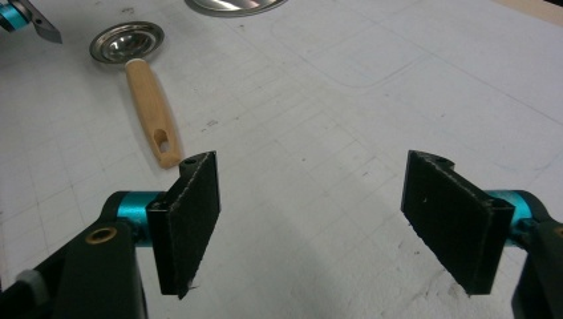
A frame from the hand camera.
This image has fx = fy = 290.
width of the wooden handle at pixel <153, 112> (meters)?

0.022 meters

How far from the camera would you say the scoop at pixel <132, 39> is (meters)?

0.304 meters

